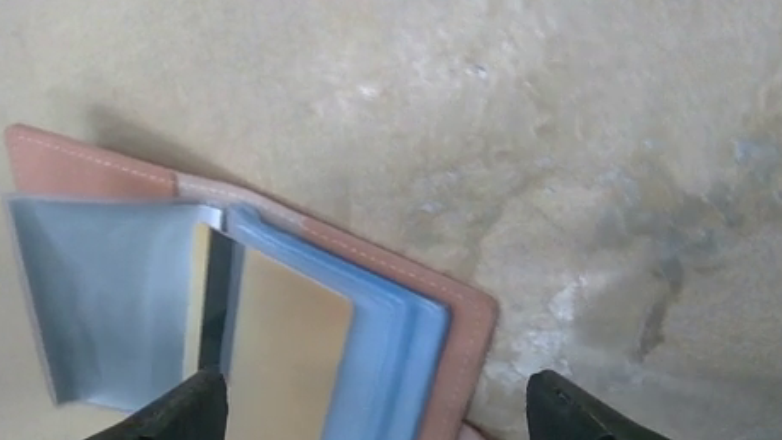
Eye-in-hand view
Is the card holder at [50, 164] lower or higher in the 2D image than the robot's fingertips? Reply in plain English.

The card holder at [50, 164] is higher in the 2D image.

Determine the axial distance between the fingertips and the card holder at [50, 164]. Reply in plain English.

The approach depth from the fingertips to the card holder at [50, 164] is about 9.2 cm.

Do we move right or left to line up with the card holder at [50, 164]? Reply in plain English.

The card holder at [50, 164] lies to the gripper's left.

